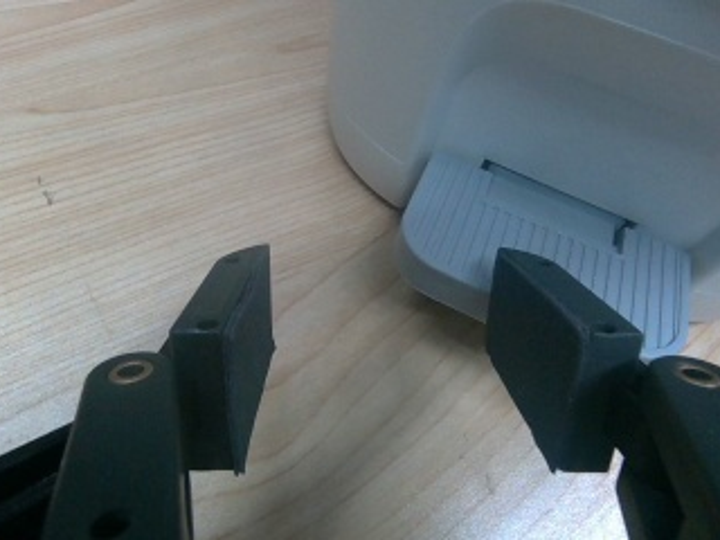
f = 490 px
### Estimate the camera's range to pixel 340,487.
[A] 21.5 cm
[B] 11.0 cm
B

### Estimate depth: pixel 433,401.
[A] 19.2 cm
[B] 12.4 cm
B

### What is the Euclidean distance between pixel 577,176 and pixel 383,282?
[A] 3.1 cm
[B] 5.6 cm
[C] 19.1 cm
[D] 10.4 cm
B

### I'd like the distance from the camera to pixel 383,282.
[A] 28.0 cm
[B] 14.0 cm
B

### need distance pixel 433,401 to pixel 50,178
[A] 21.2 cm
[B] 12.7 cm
B

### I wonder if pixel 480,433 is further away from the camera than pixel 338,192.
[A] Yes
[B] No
B

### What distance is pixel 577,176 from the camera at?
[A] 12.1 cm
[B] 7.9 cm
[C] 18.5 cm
A

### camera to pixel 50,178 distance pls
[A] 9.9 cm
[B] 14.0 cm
B

